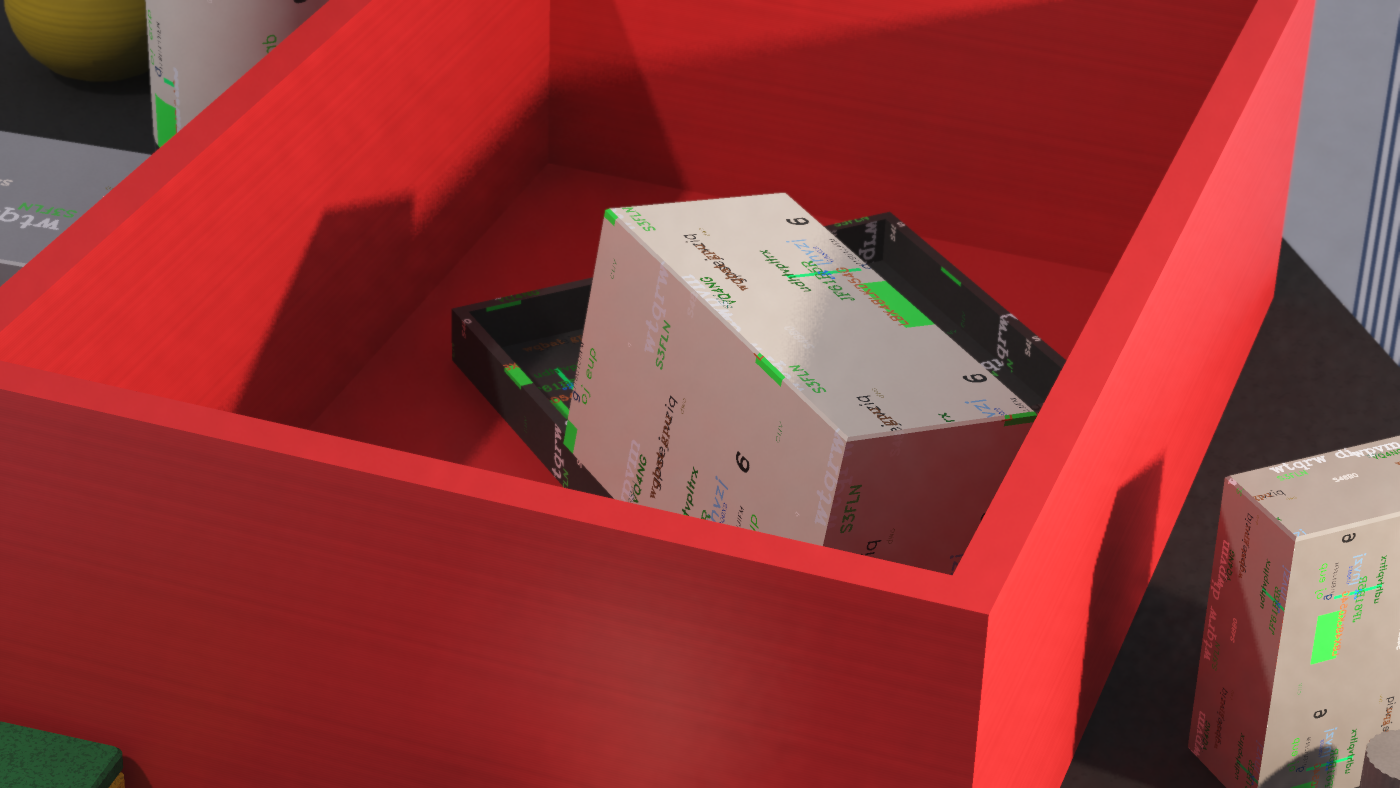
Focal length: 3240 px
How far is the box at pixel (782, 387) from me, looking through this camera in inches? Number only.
32.0
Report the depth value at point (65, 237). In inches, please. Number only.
31.8
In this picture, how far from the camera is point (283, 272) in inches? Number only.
36.1
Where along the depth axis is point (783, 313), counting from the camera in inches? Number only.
33.2
